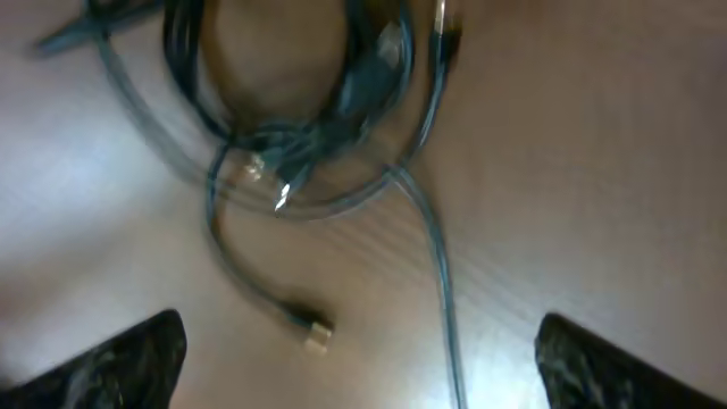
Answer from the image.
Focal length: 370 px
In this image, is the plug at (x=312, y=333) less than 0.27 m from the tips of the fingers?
yes
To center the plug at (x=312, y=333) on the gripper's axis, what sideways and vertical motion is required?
left by 0.033 m; down by 0.113 m
